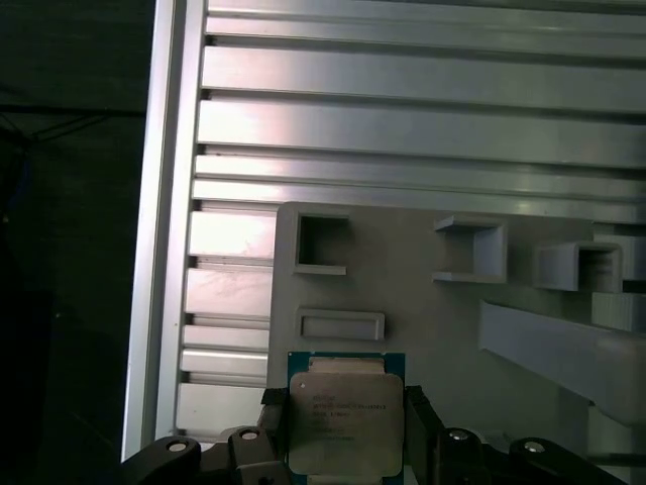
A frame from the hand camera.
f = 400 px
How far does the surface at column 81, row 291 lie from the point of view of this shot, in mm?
approximately 1128 mm
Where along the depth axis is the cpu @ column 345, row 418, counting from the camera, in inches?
approximately 5.8 in
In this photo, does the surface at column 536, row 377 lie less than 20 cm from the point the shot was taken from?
no
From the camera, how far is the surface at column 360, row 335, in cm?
approximately 26.1 cm
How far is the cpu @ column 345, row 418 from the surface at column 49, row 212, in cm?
approximately 128.0 cm
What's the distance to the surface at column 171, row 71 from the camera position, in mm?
approximately 285 mm
